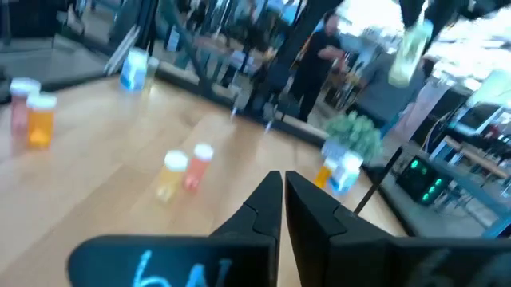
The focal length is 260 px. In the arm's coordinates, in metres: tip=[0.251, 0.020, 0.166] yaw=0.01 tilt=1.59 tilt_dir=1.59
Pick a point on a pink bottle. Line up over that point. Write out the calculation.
Pink bottle: at (203, 151)
Where the gripper would land: below the image
Gap right in the image ≈ -0.048 m
Gap up in the image ≈ 0.229 m
Image right, in the arm's axes = (cos(yaw), sin(yaw)) = (cos(0.01), sin(0.01)) = (1.000, 0.010)
Image up, in the arm's axes = (-sin(yaw), cos(yaw)) = (-0.010, 1.000)
Move = gap right × image right + gap up × image up = -0.048 × (1.000, 0.010) + 0.229 × (-0.010, 1.000) = (-0.050, 0.229) m
Goal = tip + move = (0.251, 0.020) + (-0.050, 0.229) = (0.201, 0.249) m
Length of the move = √((-0.050)² + 0.229²) = 0.234 m
Already lined up (within 0.02 m)? 0.234 ≥ 0.02, so no
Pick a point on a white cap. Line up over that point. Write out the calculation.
White cap: at (176, 159)
Where the gripper would land: below the image
Gap right in the image ≈ -0.070 m
Gap up in the image ≈ 0.182 m
Image right, in the arm's axes = (cos(yaw), sin(yaw)) = (cos(0.01), sin(0.01)) = (1.000, 0.010)
Image up, in the arm's axes = (-sin(yaw), cos(yaw)) = (-0.010, 1.000)
Move = gap right × image right + gap up × image up = -0.070 × (1.000, 0.010) + 0.182 × (-0.010, 1.000) = (-0.072, 0.181) m
Goal = tip + move = (0.251, 0.020) + (-0.072, 0.181) = (0.179, 0.201) m
Length of the move = √((-0.072)² + 0.181²) = 0.195 m
Already lined up (within 0.02 m)? 0.195 ≥ 0.02, so no
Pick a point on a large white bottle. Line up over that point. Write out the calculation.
Large white bottle: at (417, 35)
Where the gripper would land: below the image
Gap right in the image ≈ 0.130 m
Gap up in the image ≈ 0.216 m
Image right, in the arm's axes = (cos(yaw), sin(yaw)) = (cos(0.01), sin(0.01)) = (1.000, 0.010)
Image up, in the arm's axes = (-sin(yaw), cos(yaw)) = (-0.010, 1.000)
Move = gap right × image right + gap up × image up = 0.130 × (1.000, 0.010) + 0.216 × (-0.010, 1.000) = (0.128, 0.217) m
Goal = tip + move = (0.251, 0.020) + (0.128, 0.217) = (0.379, 0.237) m
Length of the move = √(0.128² + 0.217²) = 0.252 m
Already lined up (within 0.02 m)? 0.252 ≥ 0.02, so no
